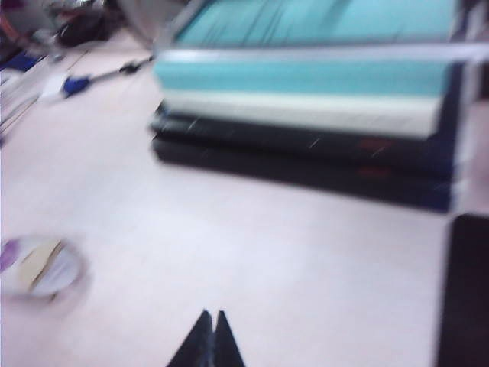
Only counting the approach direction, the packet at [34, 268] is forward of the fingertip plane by 15.2 centimeters.
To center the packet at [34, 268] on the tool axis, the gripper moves 18.0 centimeters left and 13.9 centimeters down.
